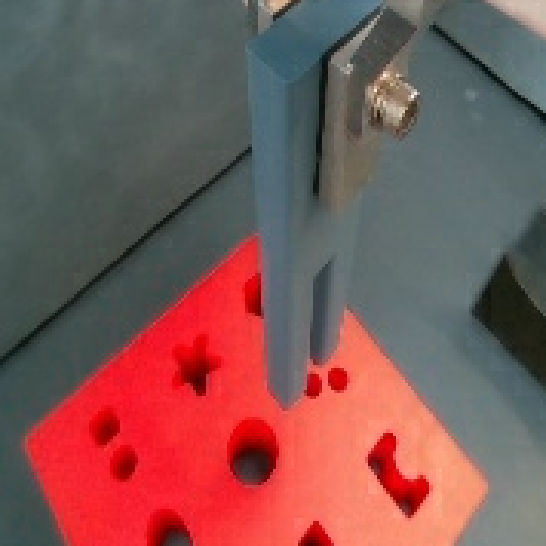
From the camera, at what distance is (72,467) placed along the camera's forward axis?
0.330 m

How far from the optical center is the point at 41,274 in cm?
41.6

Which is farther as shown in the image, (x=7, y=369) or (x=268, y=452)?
(x=7, y=369)

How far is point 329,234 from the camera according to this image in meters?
0.167

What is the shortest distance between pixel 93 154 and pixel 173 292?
0.115 m

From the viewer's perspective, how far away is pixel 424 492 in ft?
1.107

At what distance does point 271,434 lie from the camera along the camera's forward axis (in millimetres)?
349

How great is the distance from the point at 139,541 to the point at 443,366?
0.884 ft

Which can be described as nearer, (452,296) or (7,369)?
(7,369)

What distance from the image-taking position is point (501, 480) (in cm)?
38.4

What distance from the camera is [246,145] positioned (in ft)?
1.676

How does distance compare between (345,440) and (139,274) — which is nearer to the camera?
(345,440)

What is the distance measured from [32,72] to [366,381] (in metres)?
0.326

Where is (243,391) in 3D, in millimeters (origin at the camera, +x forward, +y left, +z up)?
(356, 21, -65)

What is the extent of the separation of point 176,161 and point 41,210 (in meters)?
0.125

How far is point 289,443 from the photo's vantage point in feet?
1.119

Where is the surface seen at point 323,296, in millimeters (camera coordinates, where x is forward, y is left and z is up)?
(199, -21, -7)

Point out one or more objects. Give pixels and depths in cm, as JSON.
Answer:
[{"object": "red board", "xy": [130, 516], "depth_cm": 31.9}]
